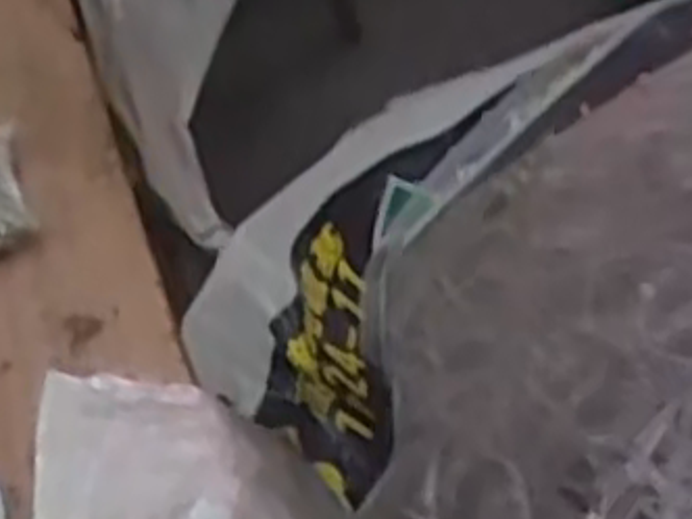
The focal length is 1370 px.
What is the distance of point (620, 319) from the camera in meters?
1.013

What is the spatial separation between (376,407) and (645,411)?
0.972 ft

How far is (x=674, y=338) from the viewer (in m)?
0.972

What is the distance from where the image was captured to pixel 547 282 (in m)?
1.078

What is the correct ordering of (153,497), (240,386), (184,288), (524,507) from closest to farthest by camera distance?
(153,497)
(240,386)
(524,507)
(184,288)

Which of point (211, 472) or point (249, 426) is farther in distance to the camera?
point (249, 426)

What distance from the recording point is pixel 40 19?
143.2cm

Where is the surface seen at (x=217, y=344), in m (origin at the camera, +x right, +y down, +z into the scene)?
(-0.080, 0.054, 0.856)

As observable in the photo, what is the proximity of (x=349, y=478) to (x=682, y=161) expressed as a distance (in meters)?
0.412

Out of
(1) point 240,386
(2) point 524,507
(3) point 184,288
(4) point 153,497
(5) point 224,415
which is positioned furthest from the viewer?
(3) point 184,288

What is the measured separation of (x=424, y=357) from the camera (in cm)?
99.4

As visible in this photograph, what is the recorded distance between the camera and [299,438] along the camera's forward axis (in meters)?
0.811

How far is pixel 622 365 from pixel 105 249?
385 millimetres

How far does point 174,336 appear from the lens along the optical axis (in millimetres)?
831

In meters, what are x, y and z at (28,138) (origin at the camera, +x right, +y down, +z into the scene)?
(-0.244, -0.093, 1.058)

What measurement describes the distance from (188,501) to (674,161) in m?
0.559

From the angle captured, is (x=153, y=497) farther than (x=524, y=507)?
No

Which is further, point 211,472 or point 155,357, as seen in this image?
point 155,357

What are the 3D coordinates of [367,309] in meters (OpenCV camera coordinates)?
(0.012, 0.027, 0.731)

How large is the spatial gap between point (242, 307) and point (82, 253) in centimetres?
15.4

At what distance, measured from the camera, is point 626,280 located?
1104 millimetres

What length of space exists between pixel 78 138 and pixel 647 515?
0.561 m

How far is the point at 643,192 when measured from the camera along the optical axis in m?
1.098
